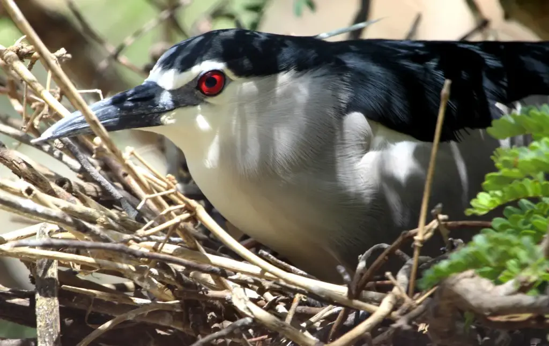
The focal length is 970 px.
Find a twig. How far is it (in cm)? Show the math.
Position in the image: (120, 250)
Edges: (3, 246), (229, 273)
Apparent size = √((229 − 3)² + (273 − 246)²) = 228 px
True size ≈ 11.3 cm
Depth = focal length × true size ÷ apparent size = 970 × 11.3 ÷ 228 = 48.1 cm
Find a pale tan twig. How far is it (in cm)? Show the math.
Position in the image: (429, 183)
Edges: (409, 295), (447, 79)
Apparent size = √((447 − 409)² + (295 − 79)²) = 219 px
True size ≈ 11.0 cm
Depth = focal length × true size ÷ apparent size = 970 × 11.0 ÷ 219 = 48.7 cm
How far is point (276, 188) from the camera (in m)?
0.605
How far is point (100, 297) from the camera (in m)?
0.567
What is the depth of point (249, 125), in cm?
60.9
